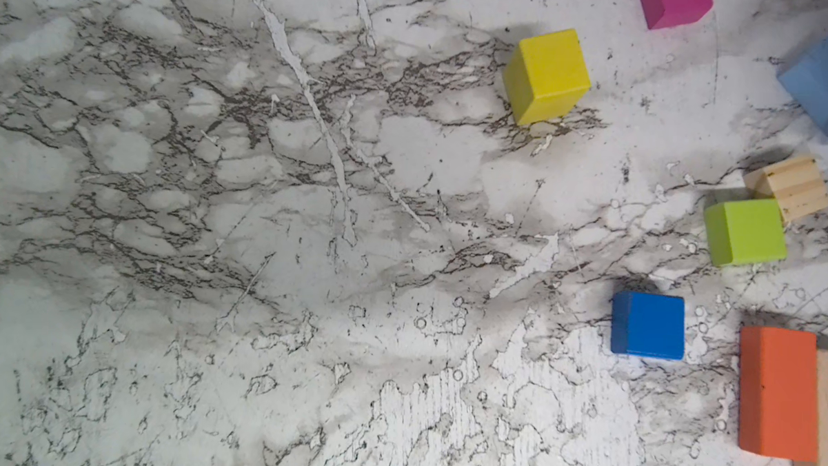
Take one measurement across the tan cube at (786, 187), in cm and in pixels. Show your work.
Actual span ≈ 2.9 cm
Endpoints: (777, 163), (798, 217)
Span in pixels = √((798 - 777)² + (217 - 163)²) = 58 px
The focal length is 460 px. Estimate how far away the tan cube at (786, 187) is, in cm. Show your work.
Distance from the camera = focal length × actual span / span in pixels = 460 × 2.9 / 58 = 23.0 cm
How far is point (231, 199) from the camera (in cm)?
23.9
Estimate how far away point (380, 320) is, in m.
0.24
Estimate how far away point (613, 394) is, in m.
0.24
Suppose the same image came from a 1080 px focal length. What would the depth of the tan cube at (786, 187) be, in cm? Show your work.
Distance from the camera = focal length × actual span / span in pixels = 1080 × 2.9 / 58 = 54.0 cm
